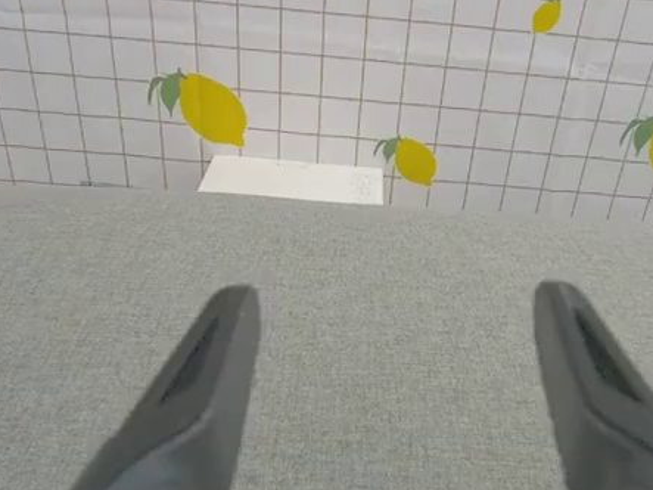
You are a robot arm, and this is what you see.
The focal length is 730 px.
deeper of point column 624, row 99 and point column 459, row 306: point column 624, row 99
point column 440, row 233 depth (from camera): 385 mm
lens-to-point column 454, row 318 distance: 310 mm
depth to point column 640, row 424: 79 mm
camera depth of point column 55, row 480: 235 mm
